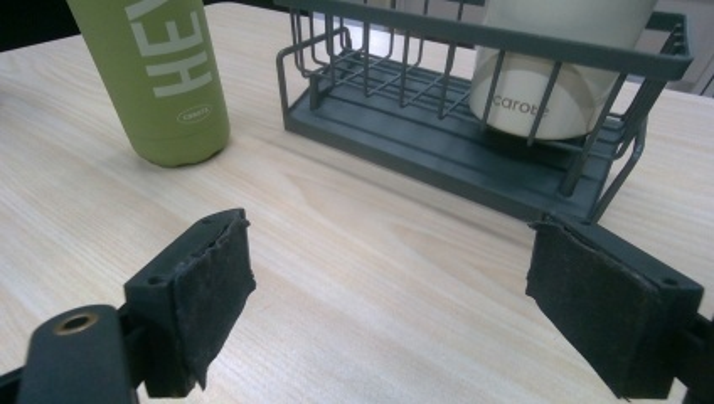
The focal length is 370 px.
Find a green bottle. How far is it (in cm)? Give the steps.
Location: (147, 37)
Endpoints: (106, 87), (214, 63)
Size in the image = sqrt((214 - 106)^2 + (87 - 63)^2) = 111 px
Actual size ≈ 6.6 cm
Depth = focal length * actual size / size in the image = 370 * 6.6 / 111 = 22.0 cm
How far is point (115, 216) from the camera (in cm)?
22.3
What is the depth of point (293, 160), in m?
0.27
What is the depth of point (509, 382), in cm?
15.2
